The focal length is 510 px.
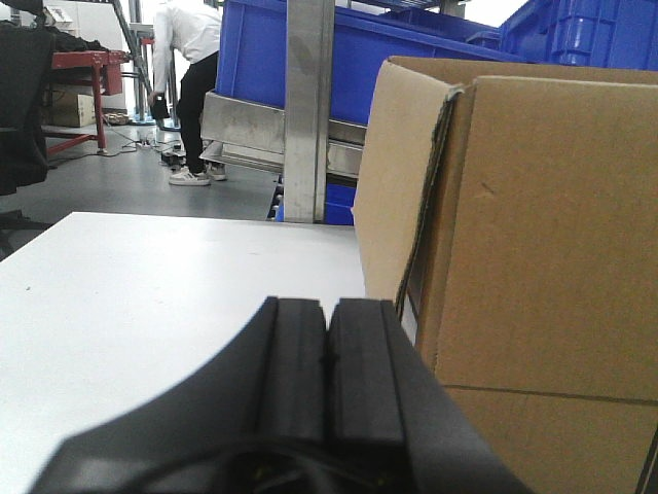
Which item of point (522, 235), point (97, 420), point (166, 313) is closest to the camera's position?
point (522, 235)

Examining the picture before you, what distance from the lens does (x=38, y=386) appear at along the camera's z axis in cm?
41.6

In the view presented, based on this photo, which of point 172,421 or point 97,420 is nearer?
point 172,421

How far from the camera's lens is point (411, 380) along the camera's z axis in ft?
0.273

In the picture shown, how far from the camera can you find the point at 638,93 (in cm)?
19.3

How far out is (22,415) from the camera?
38.5 centimetres

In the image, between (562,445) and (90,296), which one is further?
(90,296)

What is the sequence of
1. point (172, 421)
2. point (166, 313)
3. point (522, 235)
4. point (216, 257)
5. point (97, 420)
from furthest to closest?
point (216, 257)
point (166, 313)
point (97, 420)
point (522, 235)
point (172, 421)

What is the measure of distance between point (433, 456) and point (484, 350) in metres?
0.183

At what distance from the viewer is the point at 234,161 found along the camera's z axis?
2.664 ft

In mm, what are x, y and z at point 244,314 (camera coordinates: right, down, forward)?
(-77, 96, 540)

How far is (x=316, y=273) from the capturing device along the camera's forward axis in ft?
2.095

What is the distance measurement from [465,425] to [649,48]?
947mm

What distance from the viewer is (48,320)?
1.653 feet

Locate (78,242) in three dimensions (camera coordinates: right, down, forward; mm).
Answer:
(-316, 24, 677)

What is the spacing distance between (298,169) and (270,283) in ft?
0.732

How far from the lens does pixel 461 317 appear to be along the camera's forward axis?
9.04 inches

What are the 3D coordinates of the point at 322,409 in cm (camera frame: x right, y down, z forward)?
(0.1, 2.8, 7.7)

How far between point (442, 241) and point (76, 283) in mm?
485

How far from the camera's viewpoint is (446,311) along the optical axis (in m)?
0.229

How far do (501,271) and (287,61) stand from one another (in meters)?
0.551

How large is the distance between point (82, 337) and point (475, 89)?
0.431 m

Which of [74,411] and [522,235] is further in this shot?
[74,411]
